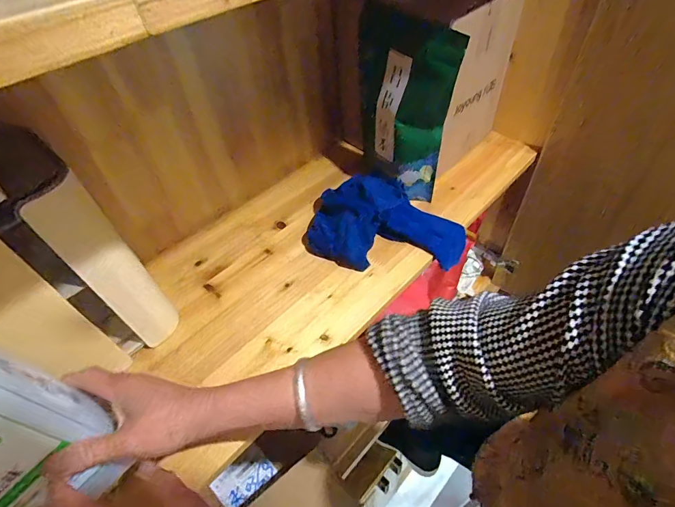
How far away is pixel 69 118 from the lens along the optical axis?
1.382 feet

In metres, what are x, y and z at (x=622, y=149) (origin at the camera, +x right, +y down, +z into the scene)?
(0.469, -0.170, 0.598)

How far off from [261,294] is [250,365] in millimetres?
100

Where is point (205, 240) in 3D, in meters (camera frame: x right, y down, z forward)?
(-0.193, -0.019, 0.579)

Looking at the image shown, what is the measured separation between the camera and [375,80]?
1.783 feet

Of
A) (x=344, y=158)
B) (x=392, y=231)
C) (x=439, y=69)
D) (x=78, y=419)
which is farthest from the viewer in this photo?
(x=344, y=158)

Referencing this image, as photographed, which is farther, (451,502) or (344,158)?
(451,502)

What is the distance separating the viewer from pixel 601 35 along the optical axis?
1.551 ft

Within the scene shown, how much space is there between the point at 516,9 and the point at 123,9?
0.589 metres

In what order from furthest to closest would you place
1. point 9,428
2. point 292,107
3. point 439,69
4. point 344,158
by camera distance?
point 344,158
point 292,107
point 439,69
point 9,428

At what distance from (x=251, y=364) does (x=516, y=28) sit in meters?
0.633

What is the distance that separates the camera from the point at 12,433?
291mm

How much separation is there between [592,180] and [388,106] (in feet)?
1.379

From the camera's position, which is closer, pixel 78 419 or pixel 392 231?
pixel 78 419

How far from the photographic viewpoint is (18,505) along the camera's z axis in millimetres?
309

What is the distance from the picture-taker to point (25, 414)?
29.4cm

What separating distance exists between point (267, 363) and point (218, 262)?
181 millimetres

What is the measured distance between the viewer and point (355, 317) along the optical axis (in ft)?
1.553

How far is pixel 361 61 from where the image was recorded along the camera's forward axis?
0.529 m

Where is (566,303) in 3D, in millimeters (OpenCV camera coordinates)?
(149, 32, 239)

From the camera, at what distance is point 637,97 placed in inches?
20.15

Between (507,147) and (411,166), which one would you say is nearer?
(411,166)

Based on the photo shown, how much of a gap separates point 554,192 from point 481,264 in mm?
279
